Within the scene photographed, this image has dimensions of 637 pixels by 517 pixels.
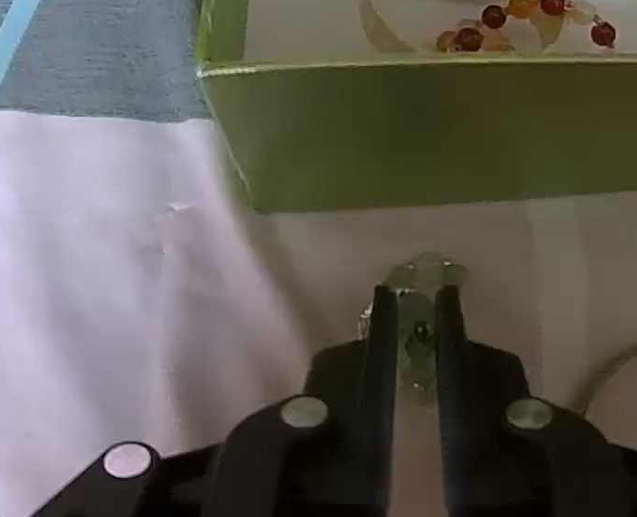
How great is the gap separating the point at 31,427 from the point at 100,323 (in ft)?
0.131

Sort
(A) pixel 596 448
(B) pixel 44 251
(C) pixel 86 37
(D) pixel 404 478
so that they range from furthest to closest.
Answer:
(C) pixel 86 37
(B) pixel 44 251
(D) pixel 404 478
(A) pixel 596 448

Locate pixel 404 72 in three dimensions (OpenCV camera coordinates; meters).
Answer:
(0.015, -0.032, 0.095)

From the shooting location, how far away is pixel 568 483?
65mm

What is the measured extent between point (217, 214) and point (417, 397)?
7.5 centimetres

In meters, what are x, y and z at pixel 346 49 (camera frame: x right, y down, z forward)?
(0.008, -0.067, 0.175)

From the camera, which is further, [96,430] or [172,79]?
[172,79]

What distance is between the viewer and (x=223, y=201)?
0.535 feet

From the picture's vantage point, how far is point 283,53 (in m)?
0.176

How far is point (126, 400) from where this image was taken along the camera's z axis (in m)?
0.150

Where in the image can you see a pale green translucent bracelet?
(423, 276)

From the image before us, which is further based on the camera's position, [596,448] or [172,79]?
[172,79]

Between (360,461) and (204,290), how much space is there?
90 mm

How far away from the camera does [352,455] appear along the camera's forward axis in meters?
0.079

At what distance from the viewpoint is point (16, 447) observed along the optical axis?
0.484 feet

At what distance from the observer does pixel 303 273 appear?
156 millimetres

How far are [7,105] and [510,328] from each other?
0.181 meters

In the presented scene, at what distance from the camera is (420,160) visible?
0.426 ft
